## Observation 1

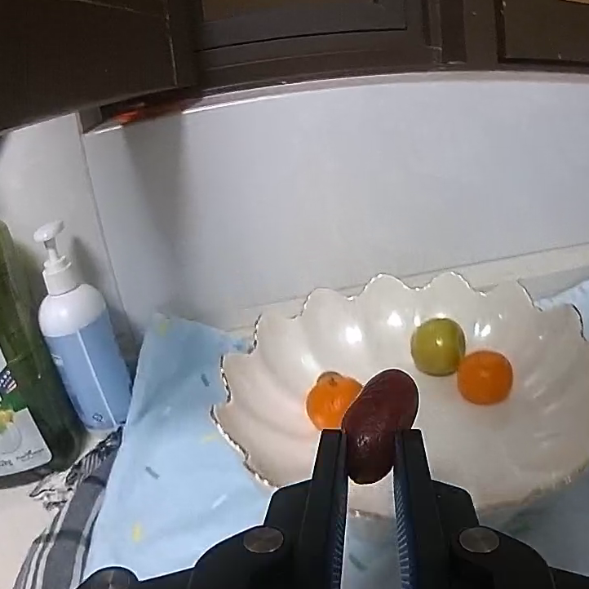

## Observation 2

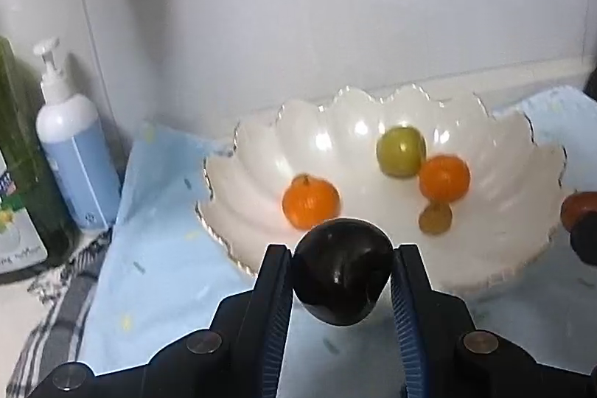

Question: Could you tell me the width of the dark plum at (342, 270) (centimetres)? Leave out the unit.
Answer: 2.6

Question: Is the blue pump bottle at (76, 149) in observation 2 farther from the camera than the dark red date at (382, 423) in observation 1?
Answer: yes

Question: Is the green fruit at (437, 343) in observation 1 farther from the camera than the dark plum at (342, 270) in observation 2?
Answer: yes

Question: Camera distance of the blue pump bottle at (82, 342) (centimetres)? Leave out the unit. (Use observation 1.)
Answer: 34.8

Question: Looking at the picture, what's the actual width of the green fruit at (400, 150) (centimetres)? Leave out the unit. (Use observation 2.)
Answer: 4.6

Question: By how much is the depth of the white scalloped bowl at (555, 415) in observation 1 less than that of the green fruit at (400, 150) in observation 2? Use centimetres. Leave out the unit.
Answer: 6.2

